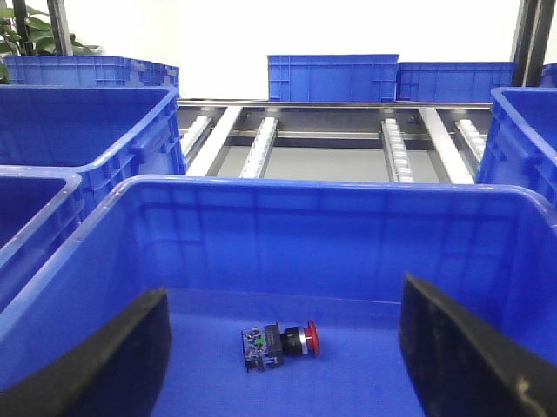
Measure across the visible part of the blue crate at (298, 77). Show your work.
True size ≈ 39.1 cm
Opposite edges: (269, 78), (395, 78)
Size in the image = 395 - 269 = 126 px
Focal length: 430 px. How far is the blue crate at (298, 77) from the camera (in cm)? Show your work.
Distance = focal length × true size / size in the image = 430 × 39.1 / 126 = 133.4 cm
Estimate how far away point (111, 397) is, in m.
0.082
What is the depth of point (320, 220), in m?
0.455
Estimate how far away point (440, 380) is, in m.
0.093
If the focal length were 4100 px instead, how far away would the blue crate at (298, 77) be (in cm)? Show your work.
Distance = focal length × true size / size in the image = 4100 × 39.1 / 126 = 1272.3 cm
